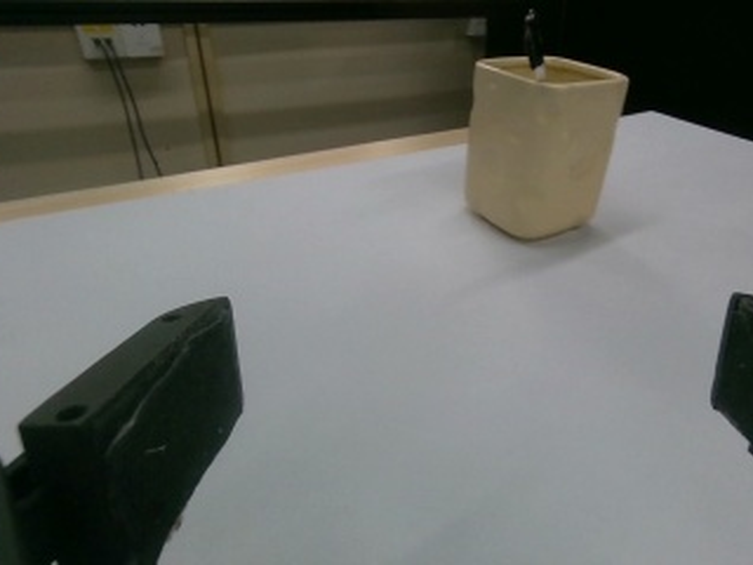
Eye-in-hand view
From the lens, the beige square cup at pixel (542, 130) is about 313 mm away.
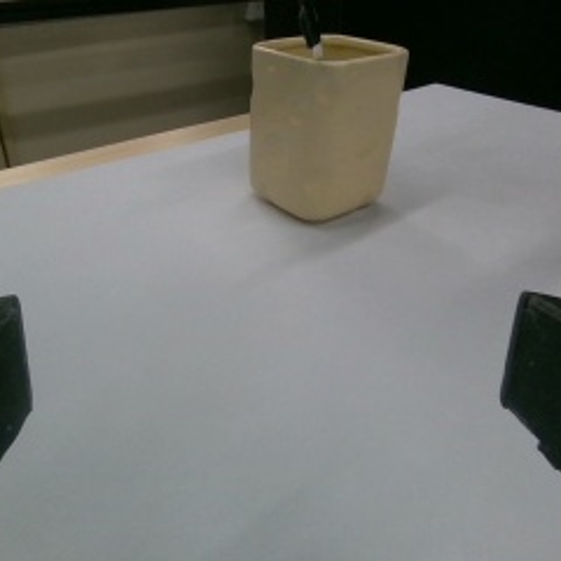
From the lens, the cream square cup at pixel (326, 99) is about 303 mm away.
